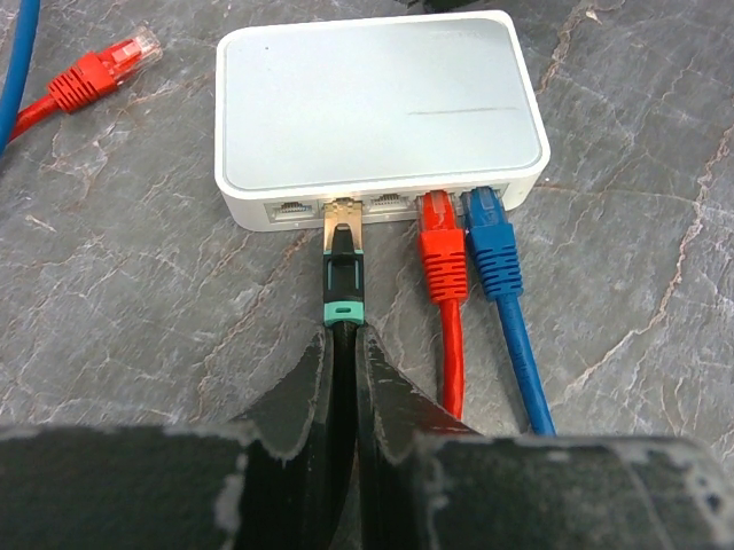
length of the red plug @ [98, 73] - 0.046 metres.
the red plug @ [98, 73] breadth - 0.015 metres.
